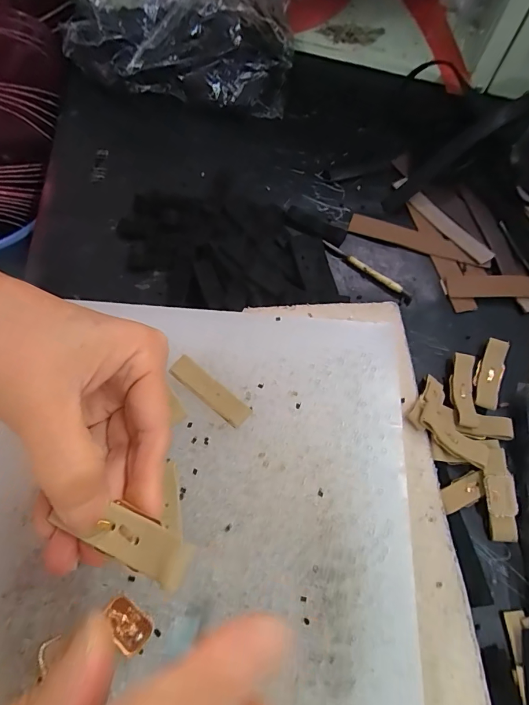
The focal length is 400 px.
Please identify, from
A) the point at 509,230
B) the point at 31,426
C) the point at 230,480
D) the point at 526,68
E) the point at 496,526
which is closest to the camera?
the point at 31,426

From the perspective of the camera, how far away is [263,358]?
0.904 ft

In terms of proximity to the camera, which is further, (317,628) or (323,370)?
(323,370)

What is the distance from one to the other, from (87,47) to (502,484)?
1.808 feet

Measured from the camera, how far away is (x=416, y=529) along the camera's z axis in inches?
10.02

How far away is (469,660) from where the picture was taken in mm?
227

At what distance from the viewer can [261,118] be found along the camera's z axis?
425mm

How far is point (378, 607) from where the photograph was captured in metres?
0.22

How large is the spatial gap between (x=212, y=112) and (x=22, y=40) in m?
0.21

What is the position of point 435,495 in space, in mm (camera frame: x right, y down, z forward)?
(113, 94, 264)

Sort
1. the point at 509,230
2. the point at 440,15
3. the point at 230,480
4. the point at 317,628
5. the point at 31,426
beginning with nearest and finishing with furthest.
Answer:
the point at 31,426
the point at 317,628
the point at 230,480
the point at 509,230
the point at 440,15

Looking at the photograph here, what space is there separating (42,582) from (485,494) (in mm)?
284

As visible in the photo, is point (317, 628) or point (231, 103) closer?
point (317, 628)

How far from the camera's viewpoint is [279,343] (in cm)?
28.2

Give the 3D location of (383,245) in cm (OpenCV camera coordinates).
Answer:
(11.1, -10.0, 37.1)

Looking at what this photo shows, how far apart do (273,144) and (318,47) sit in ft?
0.53

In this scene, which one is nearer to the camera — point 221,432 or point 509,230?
point 221,432

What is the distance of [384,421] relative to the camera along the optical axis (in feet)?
0.86

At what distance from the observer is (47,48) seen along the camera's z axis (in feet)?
1.40

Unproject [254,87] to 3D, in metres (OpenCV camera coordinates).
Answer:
(-0.011, -0.277, 0.418)

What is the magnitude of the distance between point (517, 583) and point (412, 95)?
1.592 ft

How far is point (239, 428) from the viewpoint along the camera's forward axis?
10.03 inches

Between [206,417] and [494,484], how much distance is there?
0.20 m
